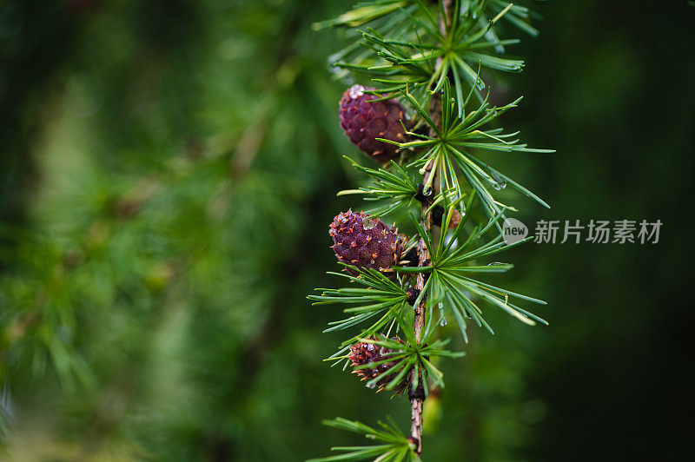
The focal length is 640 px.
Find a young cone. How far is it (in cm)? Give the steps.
Pixel: (364, 240)
Endpoints: (330, 225), (399, 256)
Apparent size = √((399 - 330)² + (256 - 225)²) = 76 px
Real size ≈ 2.2 cm
Depth = focal length · real size / apparent size = 640 · 2.2 / 76 = 18.5 cm
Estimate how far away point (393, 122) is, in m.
0.208
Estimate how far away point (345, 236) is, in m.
0.186
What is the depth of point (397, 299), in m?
0.181
